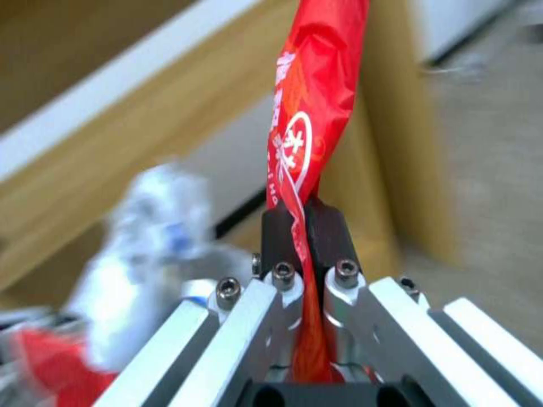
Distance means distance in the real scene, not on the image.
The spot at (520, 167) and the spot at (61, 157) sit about nine hundred twenty-one millimetres from each other.
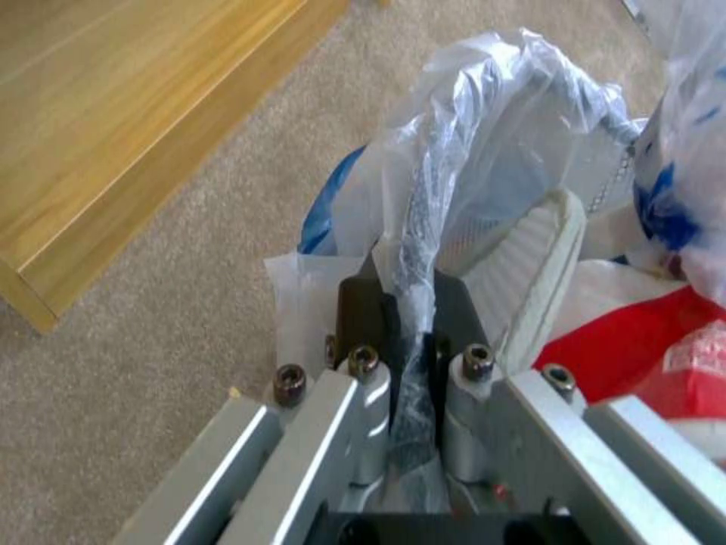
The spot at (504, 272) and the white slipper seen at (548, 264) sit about sixteen millimetres from each other.
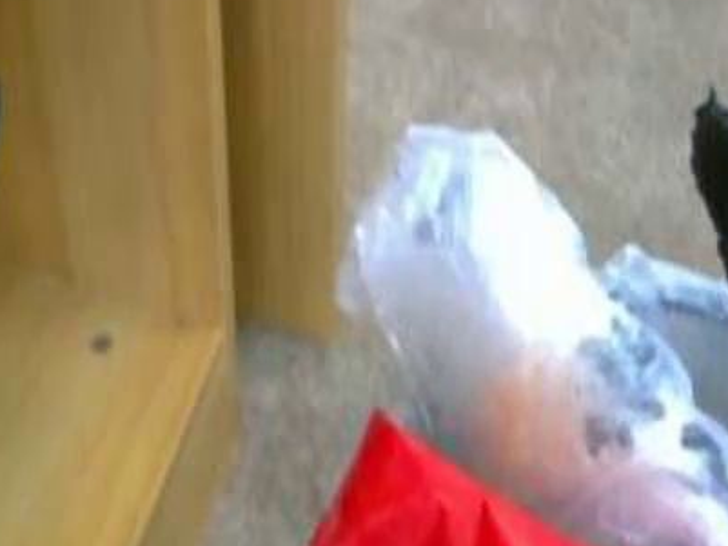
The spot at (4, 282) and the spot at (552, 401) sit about four hundred eight millimetres from each other.
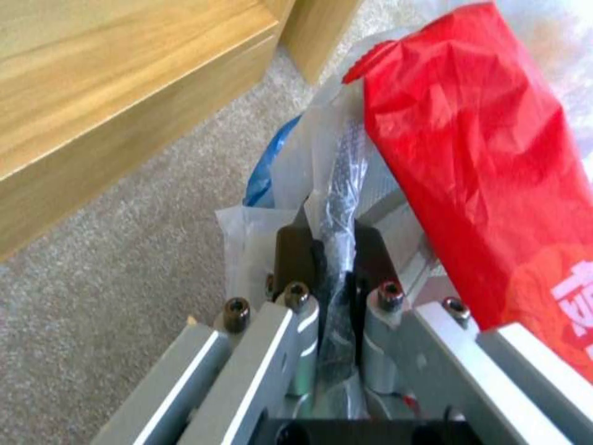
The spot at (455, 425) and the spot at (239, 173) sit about three hundred fifty-six millimetres from each other.
